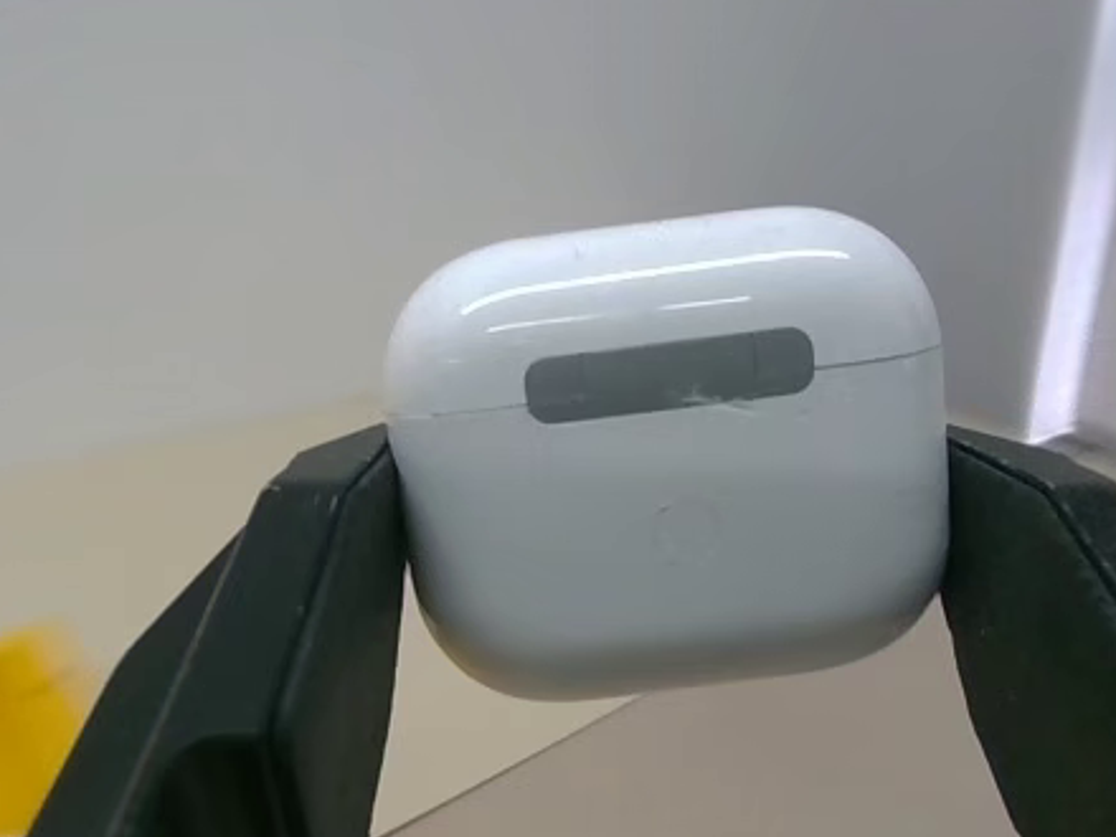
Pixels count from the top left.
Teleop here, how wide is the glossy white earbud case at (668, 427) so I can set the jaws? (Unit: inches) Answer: Around 1.9in.
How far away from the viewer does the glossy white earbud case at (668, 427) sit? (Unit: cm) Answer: Around 8.7cm.
